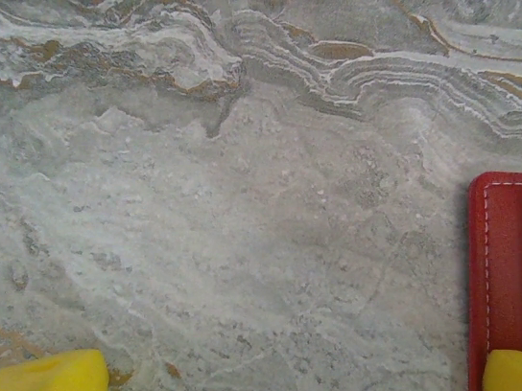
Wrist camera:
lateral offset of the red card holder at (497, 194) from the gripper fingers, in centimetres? right: 5.2 cm
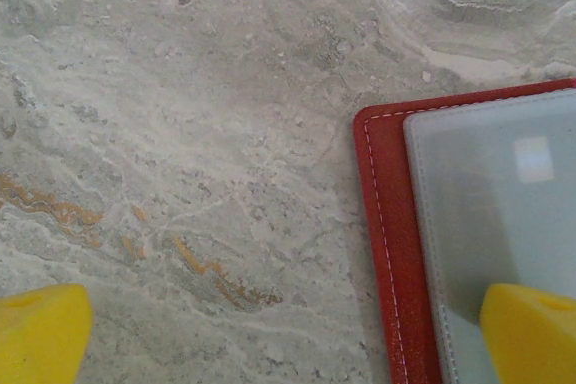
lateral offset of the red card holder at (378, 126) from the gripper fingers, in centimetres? right: 2.5 cm
